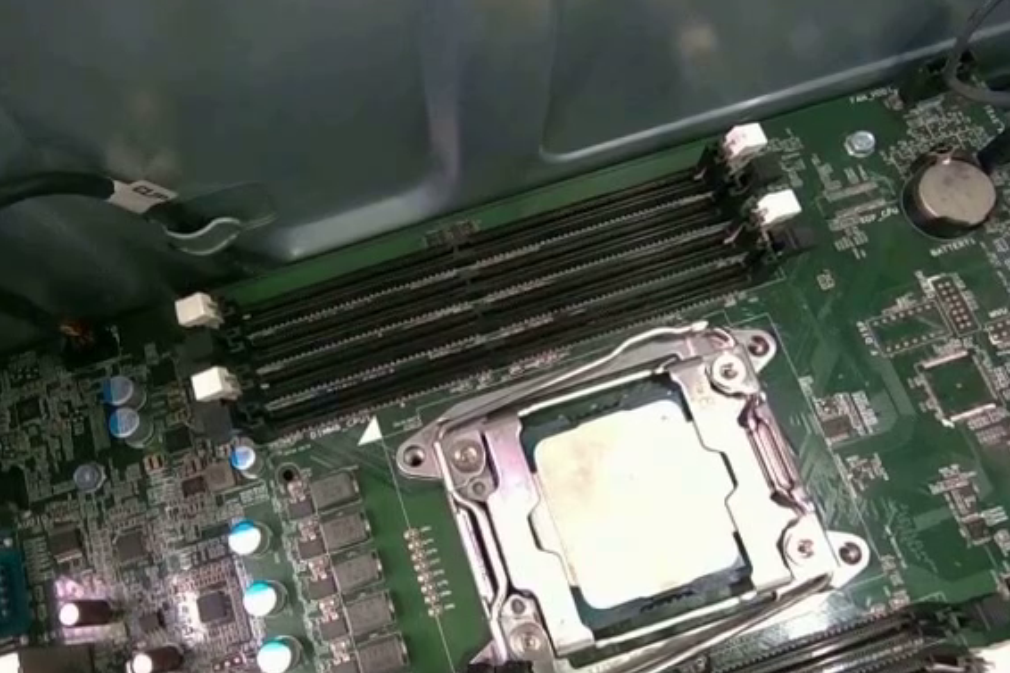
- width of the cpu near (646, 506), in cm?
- 4.4 centimeters or so.
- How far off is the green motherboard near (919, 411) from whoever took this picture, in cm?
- It's roughly 18.0 centimeters from the lens.
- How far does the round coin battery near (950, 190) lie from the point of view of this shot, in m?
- The round coin battery near (950, 190) sits about 0.188 meters away.
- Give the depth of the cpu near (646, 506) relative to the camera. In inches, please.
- The cpu near (646, 506) sits about 6.6 inches away.
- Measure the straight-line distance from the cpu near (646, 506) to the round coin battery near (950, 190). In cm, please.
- Close to 12.2 centimeters.
